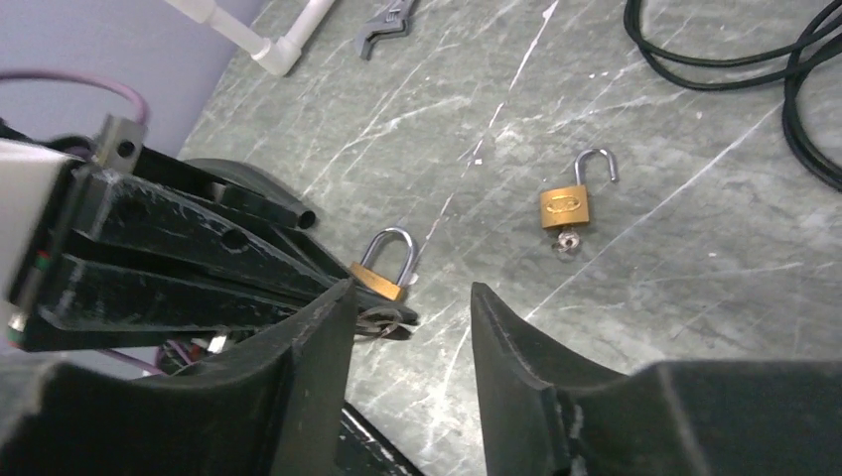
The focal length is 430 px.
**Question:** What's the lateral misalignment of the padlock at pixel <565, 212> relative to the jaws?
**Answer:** right 112 mm

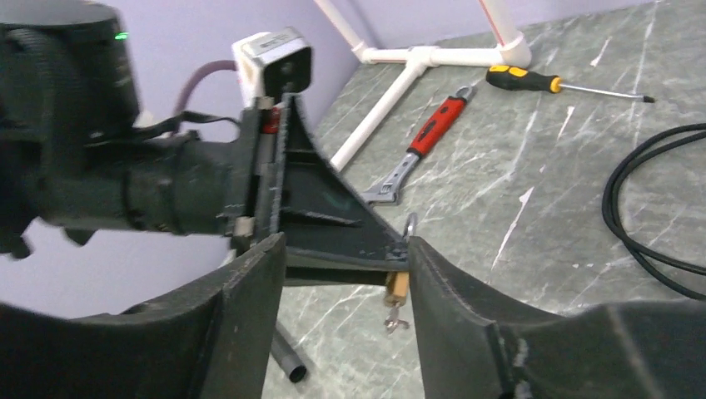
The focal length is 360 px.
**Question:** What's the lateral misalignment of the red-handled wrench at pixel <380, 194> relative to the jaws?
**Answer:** right 35 mm

